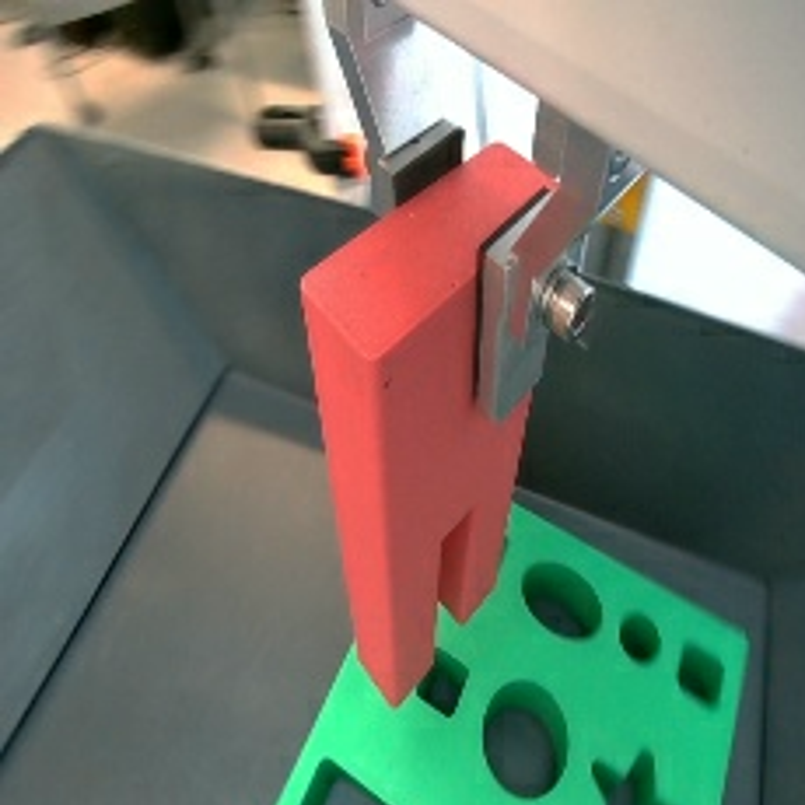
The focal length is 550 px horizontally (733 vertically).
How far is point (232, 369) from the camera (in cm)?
52.2
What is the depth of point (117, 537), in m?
0.443
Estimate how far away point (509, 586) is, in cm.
37.5
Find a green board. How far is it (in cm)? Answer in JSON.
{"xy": [575, 736], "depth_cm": 33.2}
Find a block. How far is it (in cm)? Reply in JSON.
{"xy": [421, 481], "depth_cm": 15.5}
